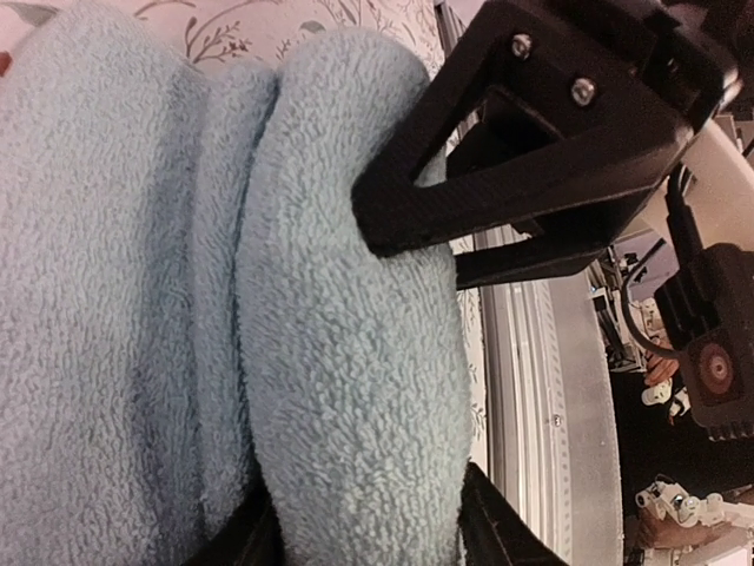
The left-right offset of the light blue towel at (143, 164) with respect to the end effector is 6.0 centimeters left.
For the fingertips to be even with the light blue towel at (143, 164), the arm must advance 3.1 centimeters.
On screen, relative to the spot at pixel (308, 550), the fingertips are higher.
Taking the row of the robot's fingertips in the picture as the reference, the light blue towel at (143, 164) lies above it.
